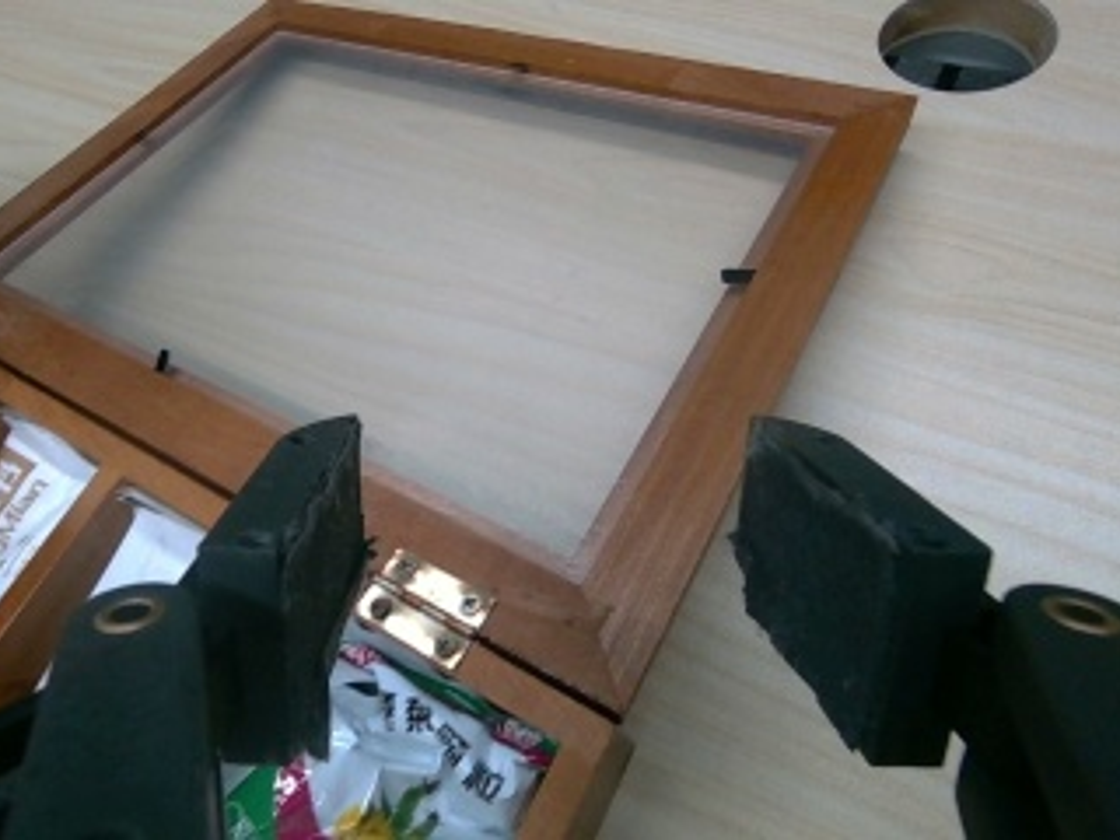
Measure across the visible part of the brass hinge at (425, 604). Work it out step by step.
Real size ≈ 1.5 cm
Opposite edges: (404, 642), (444, 572)
Size in pixels = √((444 − 404)² + (642 − 572)²) = 81 px
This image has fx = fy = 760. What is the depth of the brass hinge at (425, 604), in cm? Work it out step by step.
Distance = focal length × real size / size in pixels = 760 × 1.5 / 81 = 14.1 cm
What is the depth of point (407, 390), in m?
0.23
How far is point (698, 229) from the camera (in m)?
0.23
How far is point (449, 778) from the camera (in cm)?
13.9
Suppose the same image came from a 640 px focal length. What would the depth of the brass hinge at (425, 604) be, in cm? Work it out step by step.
Distance = focal length × real size / size in pixels = 640 × 1.5 / 81 = 11.9 cm
